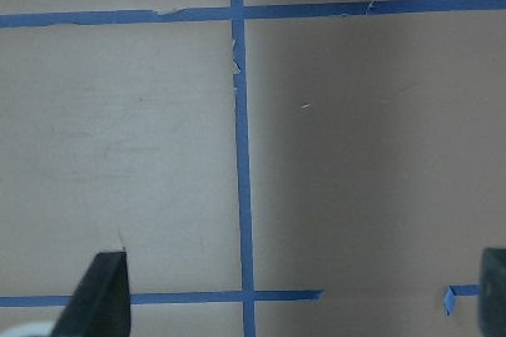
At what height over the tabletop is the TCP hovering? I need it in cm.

To bring its tips level with the tabletop, the hand must descend 30.1 cm.

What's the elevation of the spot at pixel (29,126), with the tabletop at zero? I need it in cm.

Relative to the tabletop, the height of the spot at pixel (29,126) is 0.0 cm.

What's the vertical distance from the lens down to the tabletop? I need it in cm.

The camera is 44.6 cm above the tabletop.

